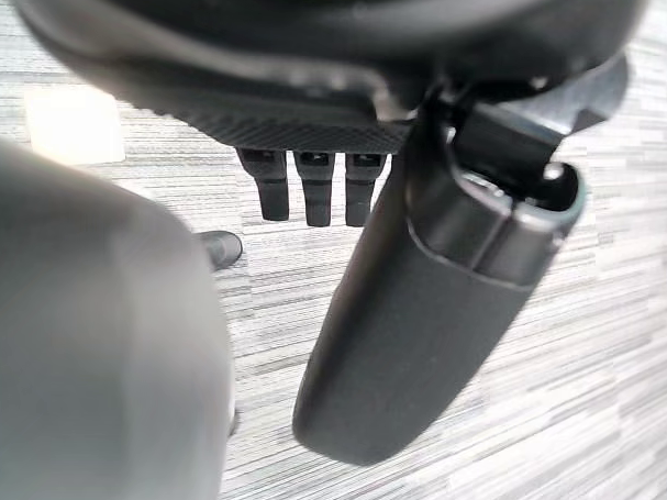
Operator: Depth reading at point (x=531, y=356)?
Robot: 30.9in
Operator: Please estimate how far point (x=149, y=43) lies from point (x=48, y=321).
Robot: 3.4in
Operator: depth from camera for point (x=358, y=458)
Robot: 3.8in
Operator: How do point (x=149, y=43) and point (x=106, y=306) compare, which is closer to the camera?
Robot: point (x=149, y=43)
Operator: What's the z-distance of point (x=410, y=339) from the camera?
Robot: 2.7in
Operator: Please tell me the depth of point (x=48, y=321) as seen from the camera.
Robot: 3.8in
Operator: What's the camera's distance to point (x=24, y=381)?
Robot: 3.4in
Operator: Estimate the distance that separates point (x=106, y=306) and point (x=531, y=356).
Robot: 35.7in
